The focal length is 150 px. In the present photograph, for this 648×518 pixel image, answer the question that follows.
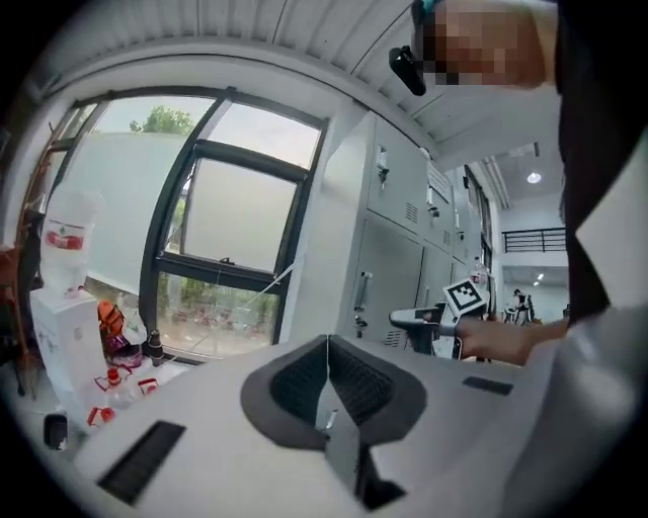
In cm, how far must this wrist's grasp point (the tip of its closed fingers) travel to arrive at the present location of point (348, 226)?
34.7

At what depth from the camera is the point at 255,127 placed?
3.118 ft

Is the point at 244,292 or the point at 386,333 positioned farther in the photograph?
the point at 244,292

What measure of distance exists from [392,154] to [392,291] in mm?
487

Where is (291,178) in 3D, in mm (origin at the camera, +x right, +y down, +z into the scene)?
(-261, -625, 1069)

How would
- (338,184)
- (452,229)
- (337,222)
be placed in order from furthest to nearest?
(452,229), (338,184), (337,222)

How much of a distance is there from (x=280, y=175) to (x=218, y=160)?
495 millimetres

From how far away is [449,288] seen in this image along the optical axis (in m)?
0.262

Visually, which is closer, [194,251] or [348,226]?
[348,226]

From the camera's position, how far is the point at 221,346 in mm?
967

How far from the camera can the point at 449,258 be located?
24.05 inches

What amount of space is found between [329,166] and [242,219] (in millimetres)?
705

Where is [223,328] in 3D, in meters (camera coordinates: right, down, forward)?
(-0.769, 0.514, 0.972)

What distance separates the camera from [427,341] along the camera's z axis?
0.908ft

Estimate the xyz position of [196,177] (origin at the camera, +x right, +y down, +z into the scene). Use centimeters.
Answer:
(-94.5, -61.1, 84.7)

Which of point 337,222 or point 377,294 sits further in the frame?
point 337,222

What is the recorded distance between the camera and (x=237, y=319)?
1.005 meters

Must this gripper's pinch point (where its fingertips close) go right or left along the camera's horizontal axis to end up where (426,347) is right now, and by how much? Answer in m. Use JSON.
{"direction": "right", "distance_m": 0.216}

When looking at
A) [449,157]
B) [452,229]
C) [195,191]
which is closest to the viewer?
[452,229]

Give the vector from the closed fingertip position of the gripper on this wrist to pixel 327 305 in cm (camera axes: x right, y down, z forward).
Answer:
(-0.2, 7.6, 32.2)

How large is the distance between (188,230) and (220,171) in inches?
19.24

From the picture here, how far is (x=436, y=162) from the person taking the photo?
1.321 meters

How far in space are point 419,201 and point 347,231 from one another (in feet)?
1.155

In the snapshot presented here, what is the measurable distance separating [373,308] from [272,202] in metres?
1.009

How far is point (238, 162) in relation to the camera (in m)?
0.914

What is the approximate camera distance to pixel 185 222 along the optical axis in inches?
33.61

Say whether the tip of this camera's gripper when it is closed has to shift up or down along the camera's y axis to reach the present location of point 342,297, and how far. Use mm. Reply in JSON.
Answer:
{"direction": "down", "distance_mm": 42}
